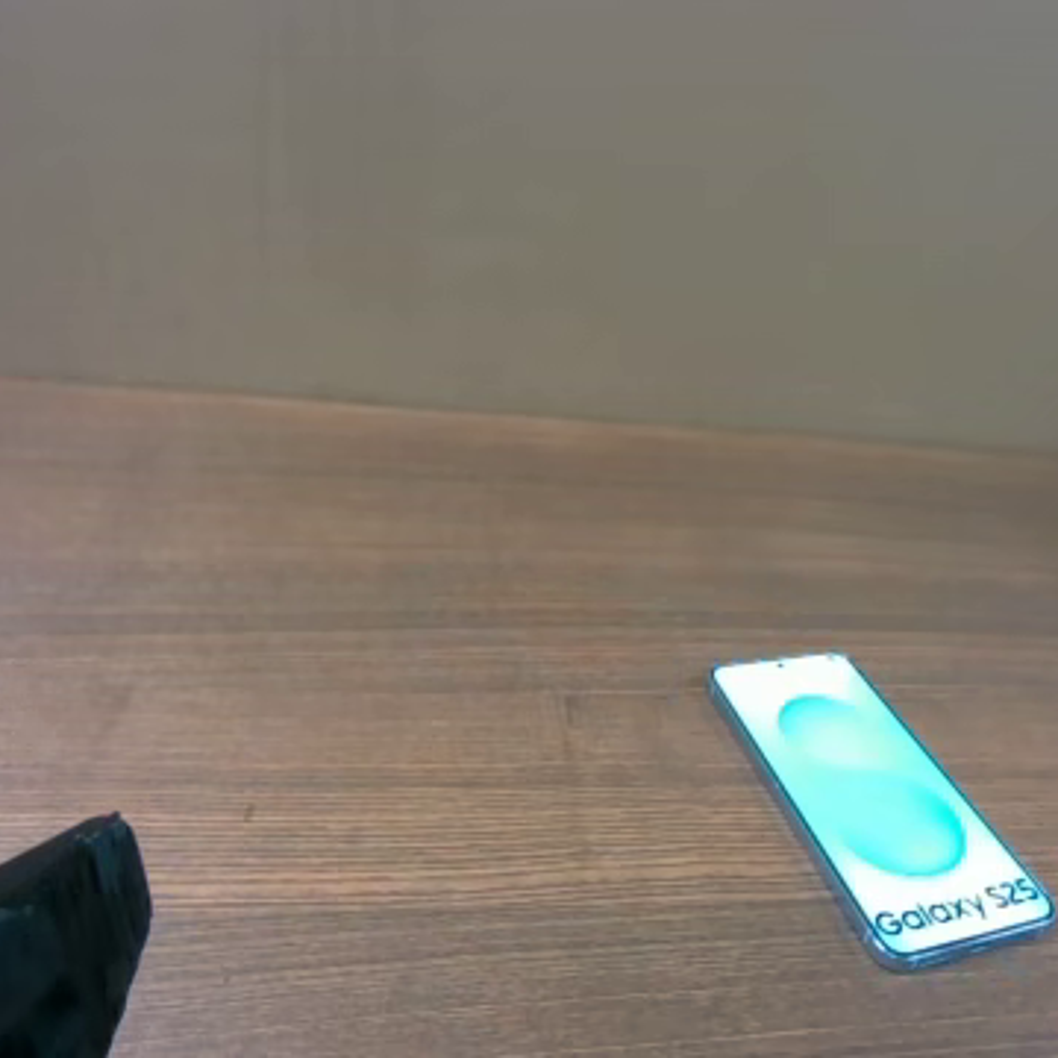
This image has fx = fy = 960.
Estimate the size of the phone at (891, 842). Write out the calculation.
Physical size ≈ 14.2 cm
Endpoints: (741, 664), (980, 947)
Size in the image = √((980 − 741)² + (947 − 664)²) = 370 px
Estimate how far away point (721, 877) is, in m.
0.318
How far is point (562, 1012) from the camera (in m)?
0.268
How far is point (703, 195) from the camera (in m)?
0.570
